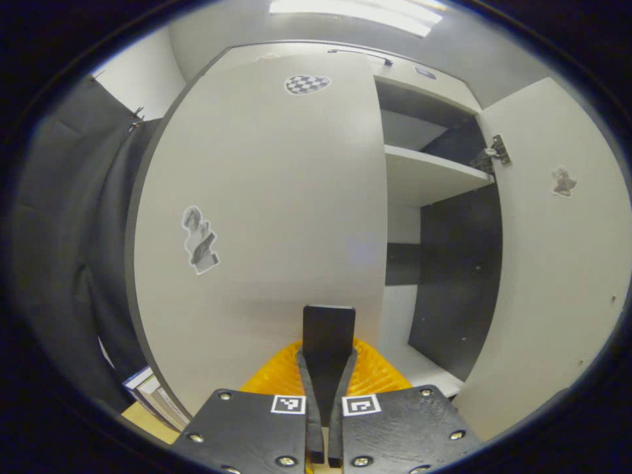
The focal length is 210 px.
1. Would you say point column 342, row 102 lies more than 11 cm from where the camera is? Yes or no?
Yes.
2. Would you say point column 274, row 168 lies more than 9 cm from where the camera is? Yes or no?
Yes.
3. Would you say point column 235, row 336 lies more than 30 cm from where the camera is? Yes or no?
No.
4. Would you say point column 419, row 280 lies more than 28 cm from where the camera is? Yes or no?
Yes.
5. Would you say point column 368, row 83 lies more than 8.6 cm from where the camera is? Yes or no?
Yes.
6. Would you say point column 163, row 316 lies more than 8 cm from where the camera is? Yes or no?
Yes.
